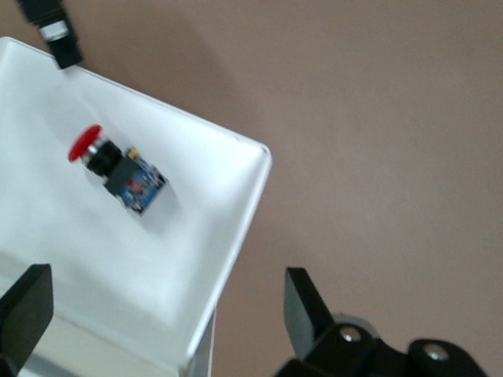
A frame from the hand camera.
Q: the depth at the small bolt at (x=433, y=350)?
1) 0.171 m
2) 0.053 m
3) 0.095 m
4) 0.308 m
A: 3
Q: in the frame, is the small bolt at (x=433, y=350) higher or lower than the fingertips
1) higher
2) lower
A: 2
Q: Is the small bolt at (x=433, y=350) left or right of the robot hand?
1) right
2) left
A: 1
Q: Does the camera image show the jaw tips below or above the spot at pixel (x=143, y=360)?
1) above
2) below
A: 1
